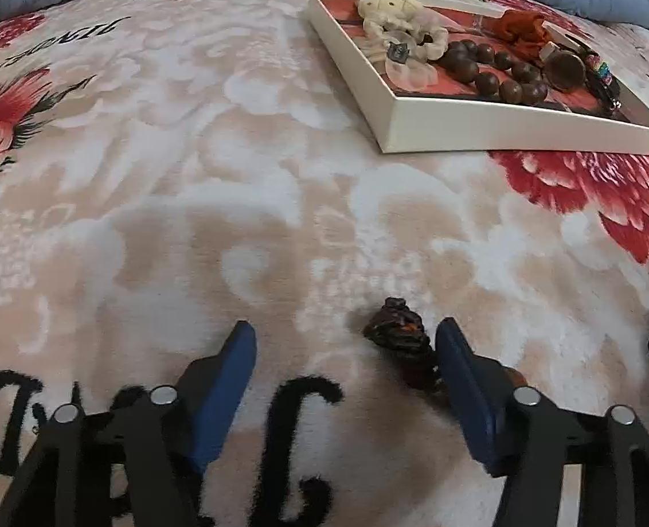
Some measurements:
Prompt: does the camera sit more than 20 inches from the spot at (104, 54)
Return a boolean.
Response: False

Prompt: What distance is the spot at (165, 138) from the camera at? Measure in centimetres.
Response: 18.0 centimetres.

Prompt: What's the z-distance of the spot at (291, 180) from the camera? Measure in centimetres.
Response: 16.7 centimetres.

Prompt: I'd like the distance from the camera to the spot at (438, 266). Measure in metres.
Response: 0.148 metres.

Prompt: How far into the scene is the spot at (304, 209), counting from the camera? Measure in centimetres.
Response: 15.8 centimetres.

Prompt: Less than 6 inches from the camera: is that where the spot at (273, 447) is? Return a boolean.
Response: True

